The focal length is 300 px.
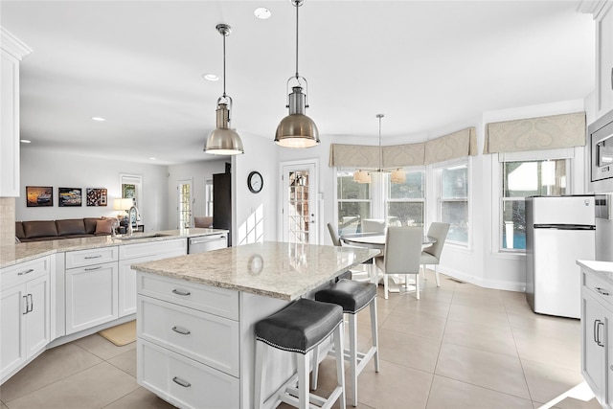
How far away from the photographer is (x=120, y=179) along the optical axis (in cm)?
827

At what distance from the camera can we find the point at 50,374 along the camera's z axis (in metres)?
2.16

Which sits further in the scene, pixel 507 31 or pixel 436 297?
pixel 436 297

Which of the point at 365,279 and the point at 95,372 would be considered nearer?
the point at 95,372

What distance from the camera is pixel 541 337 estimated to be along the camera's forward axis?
109 inches

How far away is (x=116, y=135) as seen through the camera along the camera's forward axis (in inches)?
217

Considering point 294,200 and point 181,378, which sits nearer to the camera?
point 181,378

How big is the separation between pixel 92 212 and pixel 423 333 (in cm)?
827

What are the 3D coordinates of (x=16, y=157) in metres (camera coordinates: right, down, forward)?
(-2.39, -0.39, 2.47)

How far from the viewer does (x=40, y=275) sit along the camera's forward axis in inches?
91.1

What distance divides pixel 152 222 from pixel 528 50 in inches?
375

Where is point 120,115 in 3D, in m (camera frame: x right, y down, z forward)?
(-2.67, -1.28, 4.30)

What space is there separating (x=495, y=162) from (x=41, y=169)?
9.22 meters

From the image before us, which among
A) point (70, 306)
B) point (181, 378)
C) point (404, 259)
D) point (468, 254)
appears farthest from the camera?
point (468, 254)

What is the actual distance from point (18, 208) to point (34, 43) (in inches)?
240

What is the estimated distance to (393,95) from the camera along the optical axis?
3.65 m

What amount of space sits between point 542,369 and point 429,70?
106 inches

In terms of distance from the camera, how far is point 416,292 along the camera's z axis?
397cm

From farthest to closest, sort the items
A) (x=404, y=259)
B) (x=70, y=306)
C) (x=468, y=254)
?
(x=468, y=254)
(x=404, y=259)
(x=70, y=306)

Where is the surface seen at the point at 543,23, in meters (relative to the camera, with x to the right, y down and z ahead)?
(1.73, -1.32, 2.20)

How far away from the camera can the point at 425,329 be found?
2.93 m

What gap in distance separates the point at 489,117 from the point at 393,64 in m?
2.29

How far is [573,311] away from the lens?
316 centimetres
